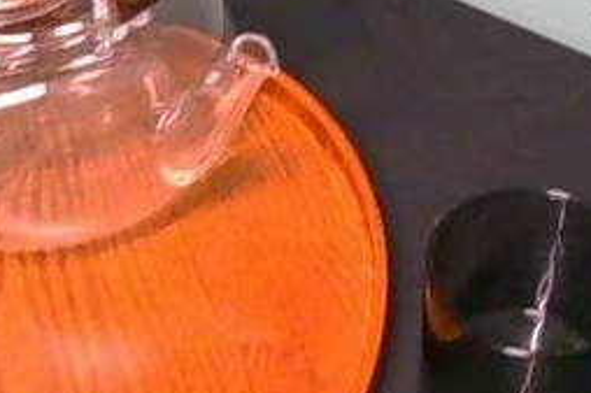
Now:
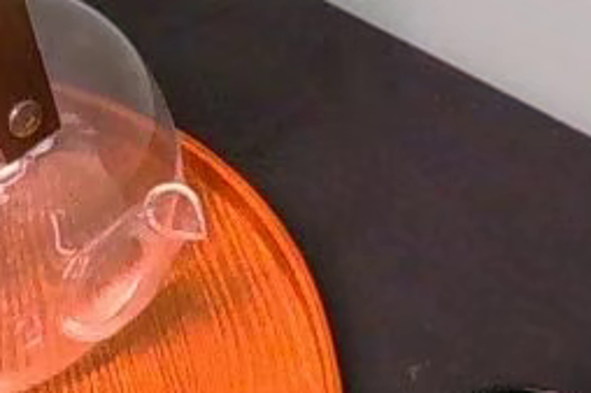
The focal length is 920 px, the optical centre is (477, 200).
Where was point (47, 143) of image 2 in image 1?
[146, 15]
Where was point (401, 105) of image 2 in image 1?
[413, 30]
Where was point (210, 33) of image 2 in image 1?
out of view
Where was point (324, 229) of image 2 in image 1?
[354, 122]
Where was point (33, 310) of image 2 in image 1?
[132, 157]
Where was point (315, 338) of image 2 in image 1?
[354, 194]
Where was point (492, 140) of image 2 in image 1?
[493, 55]
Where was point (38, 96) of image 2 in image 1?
out of view
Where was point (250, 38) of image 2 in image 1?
out of view
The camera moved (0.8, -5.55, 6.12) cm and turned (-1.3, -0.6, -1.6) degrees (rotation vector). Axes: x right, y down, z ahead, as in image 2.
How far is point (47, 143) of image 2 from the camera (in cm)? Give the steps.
Match in image 1: (146, 15)
Lens distortion: small
Corrected for the turn = (146, 15) rotated by (1.3, 0.6, 1.6) degrees = (161, -15)
Parallax in y = -15 − 143 = -158 px
Pixels from centre = -15 − 200 = -215 px
Depth = (focal length × move down − pixels from centre × move ahead) ÷ parallax = (920 × (-5.55) − (-215) × 6.12) ÷ (-158) = (-5106 − (-1315.8)) ÷ (-158) = -3790.2 ÷ (-158) = 24.0 cm
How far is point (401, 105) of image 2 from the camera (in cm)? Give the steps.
Match in image 1: (413, 30)
Lens distortion: small
Corrected for the turn = (413, 30) rotated by (1.3, 0.6, 1.6) degrees = (427, 7)
Parallax in y = 7 − 105 = -98 px
Pixels from centre = 7 − 200 = -193 px
Depth = (focal length × move down − pixels from centre × move ahead) ÷ parallax = (920 × (-5.55) − (-193) × 6.12) ÷ (-98) = (-5106 − (-1181.16)) ÷ (-98) = -3924.84 ÷ (-98) = 40.0 cm
